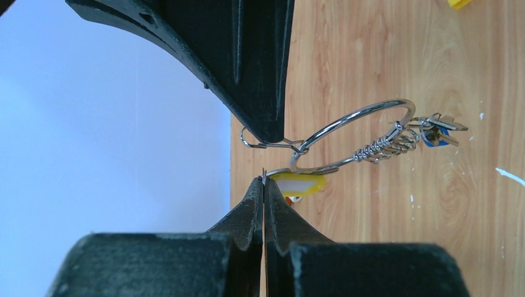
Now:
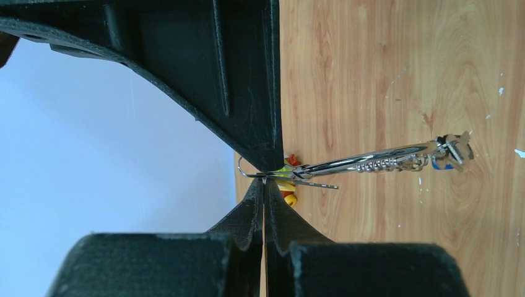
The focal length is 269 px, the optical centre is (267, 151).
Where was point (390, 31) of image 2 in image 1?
[383, 62]
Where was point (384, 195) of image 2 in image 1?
[378, 213]
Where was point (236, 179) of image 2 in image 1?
[232, 199]
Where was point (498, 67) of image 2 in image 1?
[477, 95]
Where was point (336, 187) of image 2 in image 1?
[331, 205]
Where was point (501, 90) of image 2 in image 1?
[482, 115]
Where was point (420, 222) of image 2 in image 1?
[412, 238]
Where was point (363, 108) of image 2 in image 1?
[359, 130]
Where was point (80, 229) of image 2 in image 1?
[71, 241]
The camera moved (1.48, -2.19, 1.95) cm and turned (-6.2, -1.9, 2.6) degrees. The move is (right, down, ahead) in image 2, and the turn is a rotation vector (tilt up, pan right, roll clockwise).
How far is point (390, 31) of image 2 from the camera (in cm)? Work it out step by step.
Match in image 1: (383, 62)
Lens distortion: small
Without the rotation = (383, 62) rotated by (6.2, 1.9, -2.6) degrees = (394, 21)
Disparity in y = 21 - 31 = -10 px
Pixels from centre = 21 - 151 = -130 px
Depth = (focal length * move down - pixels from centre * move ahead) / disparity = (269 * (-2.19) - (-130) * 1.95) / (-10) = (-589.11 - (-253.5)) / (-10) = -335.61 / (-10) = 33.6 cm
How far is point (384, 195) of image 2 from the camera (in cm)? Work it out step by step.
Match in image 1: (378, 213)
Lens distortion: small
Without the rotation = (378, 213) rotated by (6.2, 1.9, -2.6) degrees = (389, 178)
Disparity in y = 178 - 195 = -17 px
Pixels from centre = 178 - 151 = 27 px
Depth = (focal length * move down - pixels from centre * move ahead) / disparity = (269 * (-2.19) - 27 * 1.95) / (-17) = (-589.11 - 52.65) / (-17) = -641.76 / (-17) = 37.8 cm
